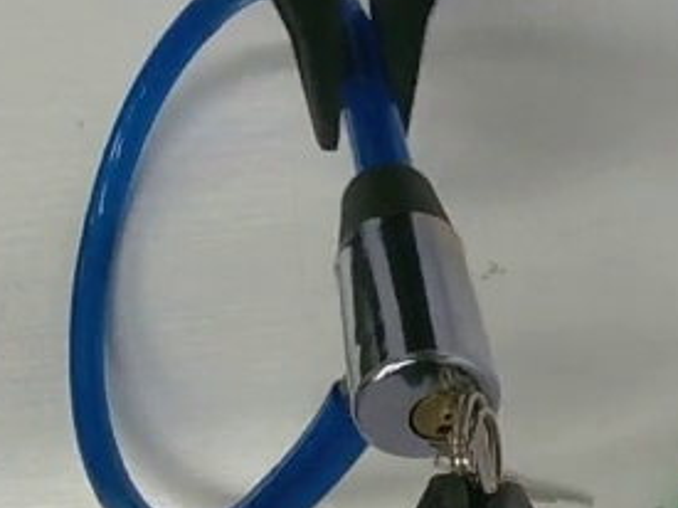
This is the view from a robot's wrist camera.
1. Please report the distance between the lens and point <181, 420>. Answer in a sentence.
It's about 36.5 centimetres away.
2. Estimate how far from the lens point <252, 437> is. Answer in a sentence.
It's roughly 36.2 centimetres from the lens.
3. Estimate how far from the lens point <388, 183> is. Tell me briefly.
Roughly 18.7 centimetres.
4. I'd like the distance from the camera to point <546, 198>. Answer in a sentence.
That's 38.1 centimetres.
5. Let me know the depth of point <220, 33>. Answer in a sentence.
The depth is 39.9 centimetres.
